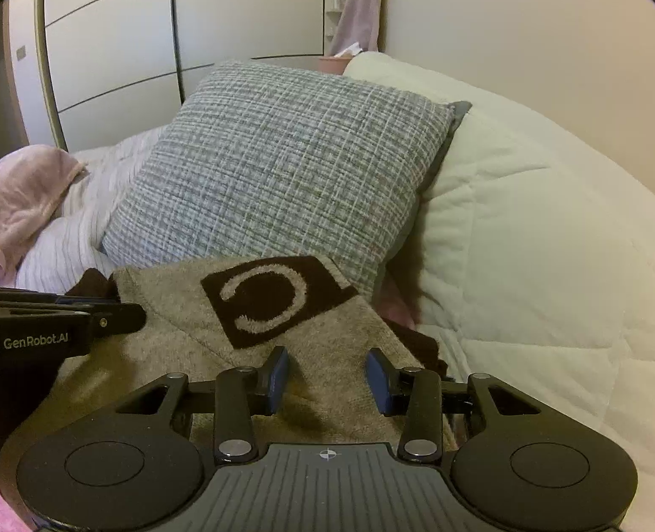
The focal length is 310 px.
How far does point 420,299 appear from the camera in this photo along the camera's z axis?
14.34 inches

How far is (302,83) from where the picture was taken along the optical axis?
343 millimetres

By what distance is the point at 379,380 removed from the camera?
3.90 inches

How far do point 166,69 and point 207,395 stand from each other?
1.920 metres

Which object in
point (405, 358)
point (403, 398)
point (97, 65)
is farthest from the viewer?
point (97, 65)

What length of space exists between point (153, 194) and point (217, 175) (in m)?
0.104

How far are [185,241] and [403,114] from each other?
0.293 metres

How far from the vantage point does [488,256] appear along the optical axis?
265 millimetres

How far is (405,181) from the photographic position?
1.076 feet

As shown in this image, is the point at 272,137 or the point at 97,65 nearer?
the point at 272,137

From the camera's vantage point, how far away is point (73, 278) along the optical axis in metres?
0.371

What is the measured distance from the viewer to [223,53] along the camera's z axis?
1.379 m

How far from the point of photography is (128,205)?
0.366 m

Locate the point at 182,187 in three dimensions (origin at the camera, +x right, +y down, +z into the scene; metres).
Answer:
(-0.171, -0.094, 0.333)

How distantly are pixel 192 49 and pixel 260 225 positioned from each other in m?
1.697

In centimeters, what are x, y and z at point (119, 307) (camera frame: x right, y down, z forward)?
(-10.9, 2.1, 13.7)

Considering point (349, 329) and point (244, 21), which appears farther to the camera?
point (244, 21)

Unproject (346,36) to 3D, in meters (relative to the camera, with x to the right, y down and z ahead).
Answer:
(0.085, -0.942, 1.023)

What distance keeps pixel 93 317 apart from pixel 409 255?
1.119 ft

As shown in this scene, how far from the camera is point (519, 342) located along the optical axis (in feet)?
0.696

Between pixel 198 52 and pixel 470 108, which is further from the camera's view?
pixel 198 52

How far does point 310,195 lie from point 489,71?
0.499 metres

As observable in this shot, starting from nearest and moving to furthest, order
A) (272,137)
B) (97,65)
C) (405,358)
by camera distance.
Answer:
(405,358)
(272,137)
(97,65)
